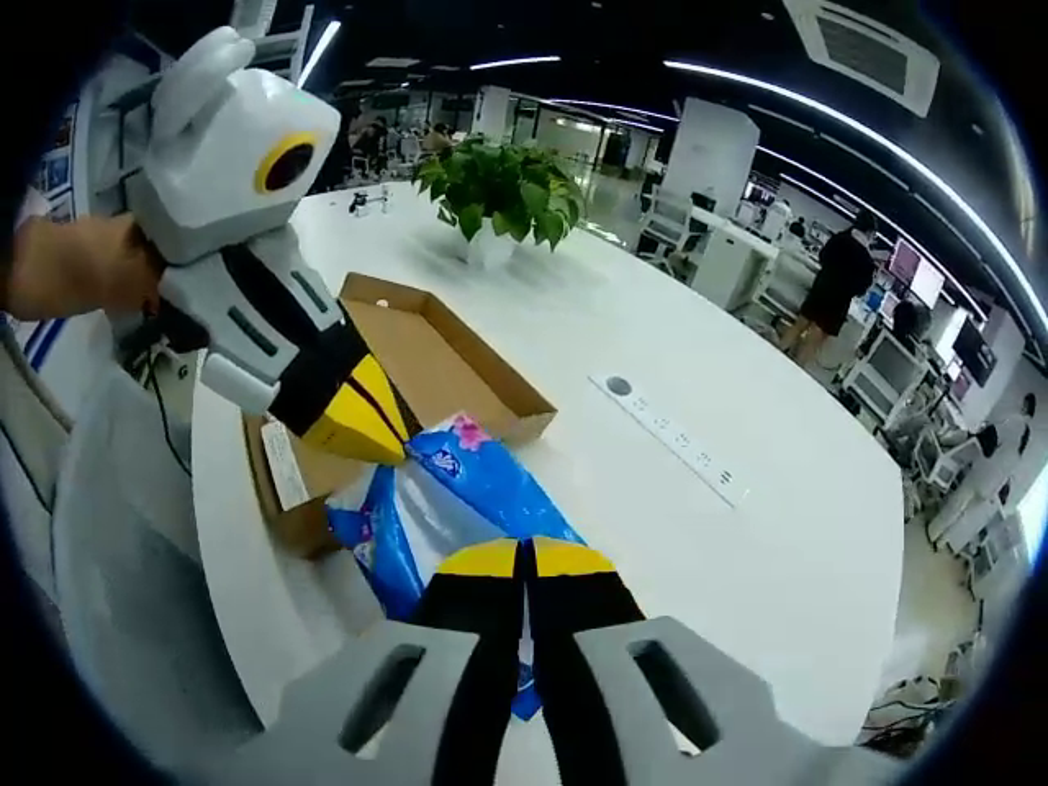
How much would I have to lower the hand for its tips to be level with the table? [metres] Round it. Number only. 0.20
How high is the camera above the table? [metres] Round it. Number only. 0.32
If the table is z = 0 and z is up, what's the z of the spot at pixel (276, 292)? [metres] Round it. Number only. 0.25
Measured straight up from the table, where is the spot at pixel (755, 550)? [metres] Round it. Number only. 0.00
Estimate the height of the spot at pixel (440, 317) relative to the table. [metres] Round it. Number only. 0.04
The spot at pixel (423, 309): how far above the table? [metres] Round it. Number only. 0.03
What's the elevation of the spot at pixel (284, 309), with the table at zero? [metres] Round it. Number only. 0.25
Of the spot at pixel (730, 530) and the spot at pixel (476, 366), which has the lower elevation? spot at pixel (730, 530)
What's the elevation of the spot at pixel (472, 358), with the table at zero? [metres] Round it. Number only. 0.03
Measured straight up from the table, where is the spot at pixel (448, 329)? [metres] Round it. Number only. 0.03
